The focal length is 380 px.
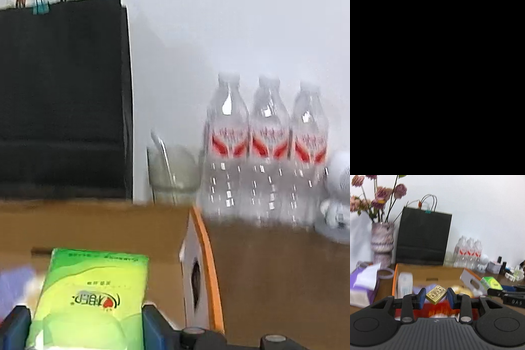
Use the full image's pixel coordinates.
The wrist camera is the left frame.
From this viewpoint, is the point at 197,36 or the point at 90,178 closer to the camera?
the point at 90,178

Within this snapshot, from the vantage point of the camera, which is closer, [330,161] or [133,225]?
[133,225]

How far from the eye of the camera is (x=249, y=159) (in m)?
0.54

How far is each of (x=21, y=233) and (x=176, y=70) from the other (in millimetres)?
332

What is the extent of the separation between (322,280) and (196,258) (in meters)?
0.18

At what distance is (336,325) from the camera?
12.99 inches

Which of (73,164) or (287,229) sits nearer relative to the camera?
(73,164)

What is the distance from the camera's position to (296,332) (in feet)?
1.04

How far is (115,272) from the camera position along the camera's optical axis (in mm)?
136

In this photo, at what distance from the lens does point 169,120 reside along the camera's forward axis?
0.59 m

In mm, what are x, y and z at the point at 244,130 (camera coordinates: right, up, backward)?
(102, 65, -532)

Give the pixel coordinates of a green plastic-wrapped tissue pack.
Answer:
(88, 310)

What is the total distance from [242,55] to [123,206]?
31.0cm

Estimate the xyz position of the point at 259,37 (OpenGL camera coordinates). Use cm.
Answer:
(13.9, 21.3, -54.7)

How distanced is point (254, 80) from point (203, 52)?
0.09 m

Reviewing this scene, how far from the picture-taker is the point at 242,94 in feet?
1.86

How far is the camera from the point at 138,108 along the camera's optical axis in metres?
0.58

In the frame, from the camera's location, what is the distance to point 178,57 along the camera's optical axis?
0.56 meters
